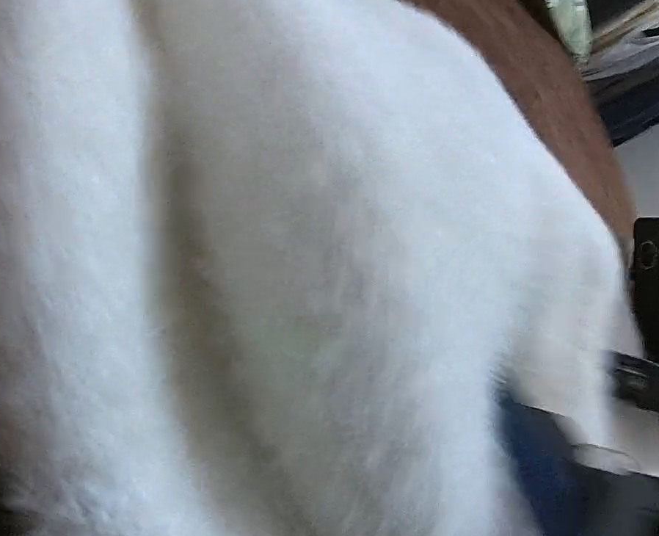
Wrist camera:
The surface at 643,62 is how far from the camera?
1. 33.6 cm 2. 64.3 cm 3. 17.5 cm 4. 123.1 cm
4.
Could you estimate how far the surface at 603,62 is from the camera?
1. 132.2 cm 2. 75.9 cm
1.
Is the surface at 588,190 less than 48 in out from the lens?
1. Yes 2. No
1.
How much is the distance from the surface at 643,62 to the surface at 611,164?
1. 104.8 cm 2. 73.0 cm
2.
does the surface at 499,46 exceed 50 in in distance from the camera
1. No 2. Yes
1.
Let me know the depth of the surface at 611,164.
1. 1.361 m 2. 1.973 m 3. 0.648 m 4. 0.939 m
4.
